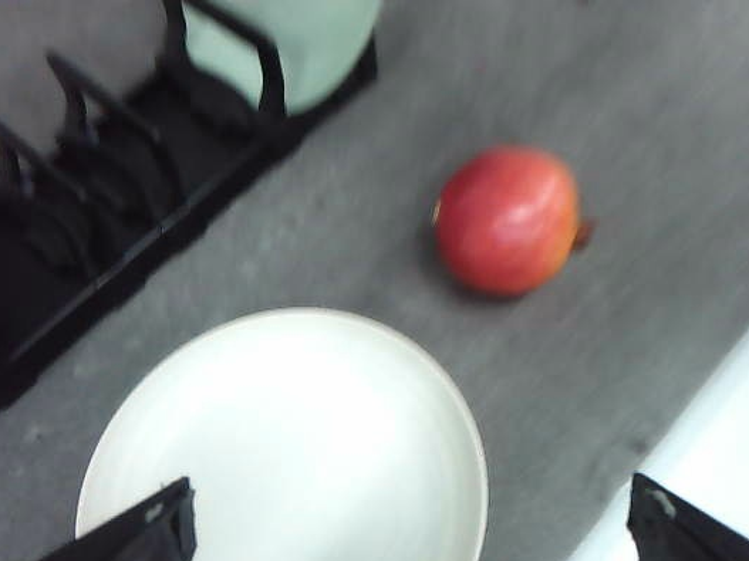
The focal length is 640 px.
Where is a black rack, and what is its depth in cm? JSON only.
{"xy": [141, 169], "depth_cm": 43.1}
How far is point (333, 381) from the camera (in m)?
0.369
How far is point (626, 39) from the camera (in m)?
0.490
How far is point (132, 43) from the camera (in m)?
0.503
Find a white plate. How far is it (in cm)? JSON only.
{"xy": [324, 440], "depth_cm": 35.7}
